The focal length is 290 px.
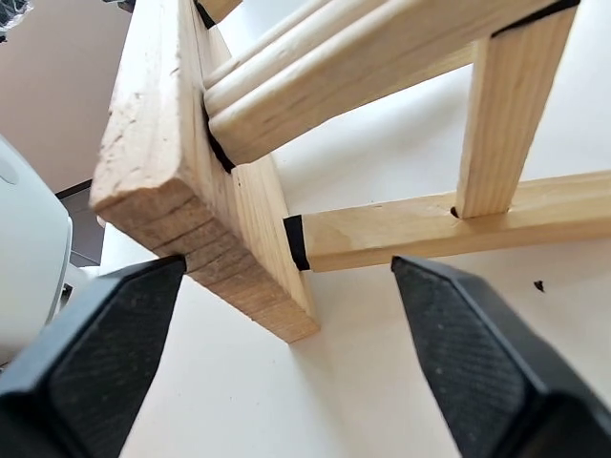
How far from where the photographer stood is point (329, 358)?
0.167 metres

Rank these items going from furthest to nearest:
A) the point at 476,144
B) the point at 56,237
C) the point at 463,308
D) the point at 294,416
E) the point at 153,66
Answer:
1. the point at 56,237
2. the point at 294,416
3. the point at 476,144
4. the point at 153,66
5. the point at 463,308

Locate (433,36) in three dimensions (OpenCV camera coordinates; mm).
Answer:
(39, -59, 81)

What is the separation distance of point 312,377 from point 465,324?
0.393ft

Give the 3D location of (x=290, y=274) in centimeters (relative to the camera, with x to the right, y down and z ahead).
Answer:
(-0.3, 1.4, 14.3)

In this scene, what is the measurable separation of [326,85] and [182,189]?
53mm

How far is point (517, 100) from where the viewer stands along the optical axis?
0.108 m

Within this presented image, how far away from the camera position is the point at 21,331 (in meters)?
0.168

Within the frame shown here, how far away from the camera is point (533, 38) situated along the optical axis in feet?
0.292

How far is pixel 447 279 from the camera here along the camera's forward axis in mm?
69

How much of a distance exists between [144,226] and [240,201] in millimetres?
34

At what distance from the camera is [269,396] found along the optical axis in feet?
0.536

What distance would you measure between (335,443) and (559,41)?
7.19 inches

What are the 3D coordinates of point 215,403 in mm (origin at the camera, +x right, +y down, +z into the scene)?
(-46, 91, 168)

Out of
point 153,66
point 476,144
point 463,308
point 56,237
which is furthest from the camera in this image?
point 56,237

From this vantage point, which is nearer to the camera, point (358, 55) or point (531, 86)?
point (358, 55)

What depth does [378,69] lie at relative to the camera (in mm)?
86

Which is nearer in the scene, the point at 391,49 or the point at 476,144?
the point at 391,49

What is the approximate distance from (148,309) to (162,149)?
0.042m

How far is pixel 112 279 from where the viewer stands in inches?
2.84

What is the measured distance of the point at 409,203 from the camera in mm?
176

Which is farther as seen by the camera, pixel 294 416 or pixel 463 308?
pixel 294 416

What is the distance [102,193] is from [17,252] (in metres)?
0.164
